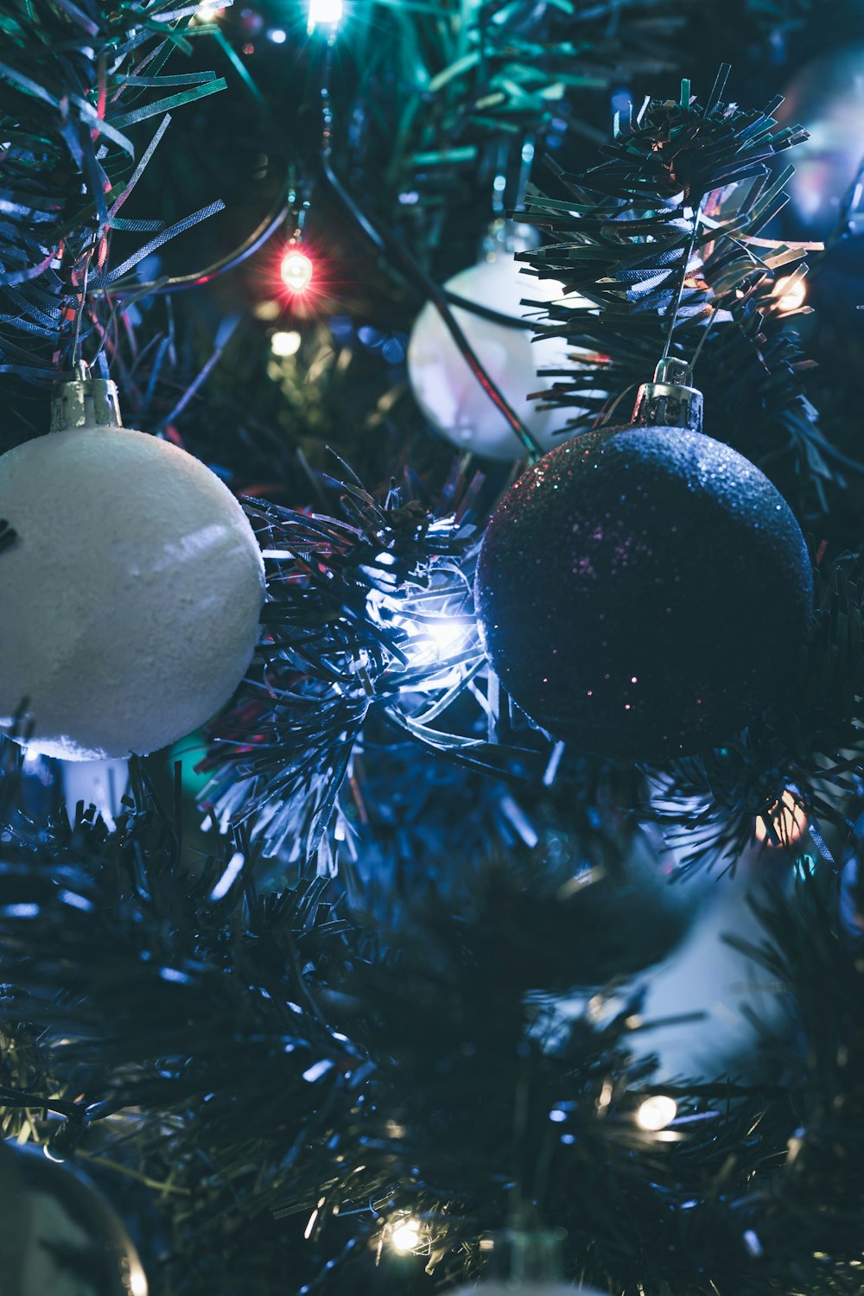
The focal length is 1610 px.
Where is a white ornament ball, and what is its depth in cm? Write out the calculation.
Location: (496, 358)
Endpoints: (486, 454), (501, 251)
Size in the image = √((501 - 486)² + (454 - 251)²) = 204 px
True size ≈ 5.4 cm
Distance from the camera = focal length · true size / size in the image = 1610 · 5.4 / 204 = 42.6 cm
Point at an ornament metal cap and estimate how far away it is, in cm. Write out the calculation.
Location: (670, 398)
Endpoints: (663, 427), (676, 357)
Size in the image = √((676 - 663)² + (427 - 357)²) = 71 px
True size ≈ 1.4 cm
Distance from the camera = focal length · true size / size in the image = 1610 · 1.4 / 71 = 31.7 cm
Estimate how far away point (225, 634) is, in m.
0.309
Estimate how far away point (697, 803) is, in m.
0.351
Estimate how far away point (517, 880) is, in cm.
26.9
